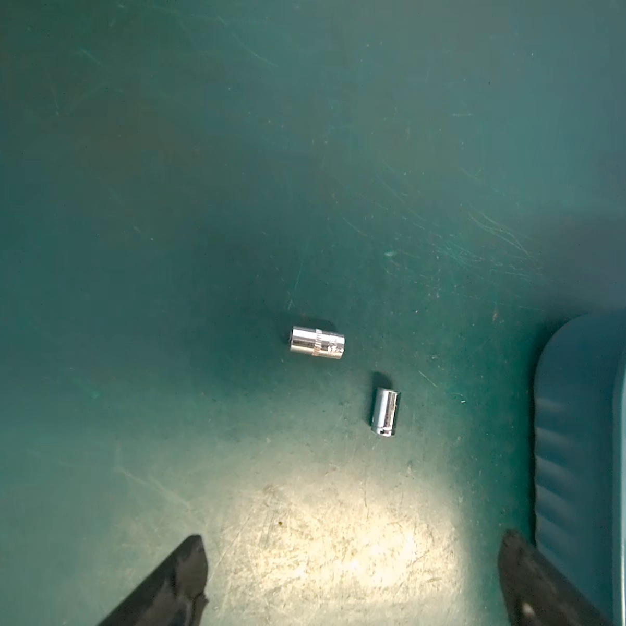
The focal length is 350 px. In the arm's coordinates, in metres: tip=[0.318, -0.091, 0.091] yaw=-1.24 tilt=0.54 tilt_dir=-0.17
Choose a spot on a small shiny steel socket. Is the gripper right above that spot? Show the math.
Small shiny steel socket: at (314, 342)
Going straight down, the gripper lands at: (310, 437)
Offset right in the picture ≈ 0.000 m
Offset up in the picture ≈ 0.043 m
Picture right, in the arm's axes = (cos(yaw), sin(yaw)) = (cos(-1.24), sin(-1.24)) = (0.325, -0.946)
Picture up, in the arm's axes = (-sin(yaw), cos(yaw)) = (0.946, 0.325)
Move = offset right × picture right + offset up × picture up = 0.000 × (0.325, -0.946) + 0.043 × (0.946, 0.325) = (0.041, 0.014) m
New position = tip + move = (0.318, -0.091) + (0.041, 0.014) = (0.359, -0.077) m
Length of the move = √(0.041² + 0.014²) = 0.043 m
Lined up (within 0.02 m)? 0.043 ≥ 0.02, so no
